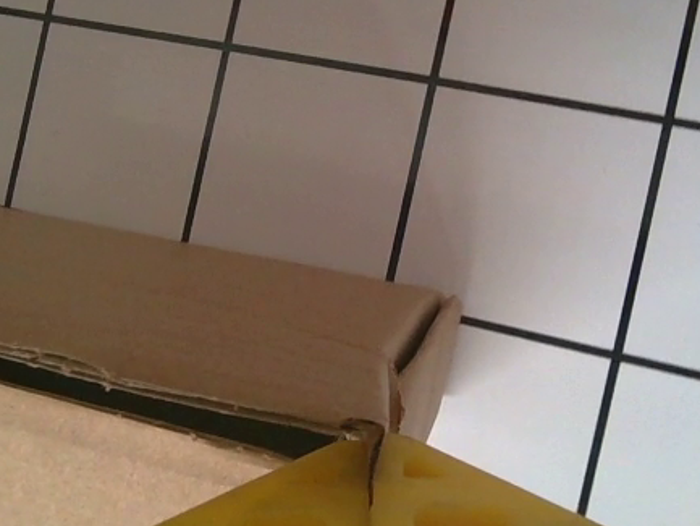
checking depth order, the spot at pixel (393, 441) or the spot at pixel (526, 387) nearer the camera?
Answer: the spot at pixel (393, 441)
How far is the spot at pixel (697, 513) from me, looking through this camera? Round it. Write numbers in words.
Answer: twenty-six centimetres
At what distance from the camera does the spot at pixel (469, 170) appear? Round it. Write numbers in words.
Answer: twenty-eight centimetres
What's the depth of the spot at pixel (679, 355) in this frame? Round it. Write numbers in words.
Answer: twenty-six centimetres
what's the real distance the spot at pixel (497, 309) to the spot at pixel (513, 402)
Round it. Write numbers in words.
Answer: four centimetres
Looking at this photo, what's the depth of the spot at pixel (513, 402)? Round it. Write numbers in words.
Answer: twenty-seven centimetres
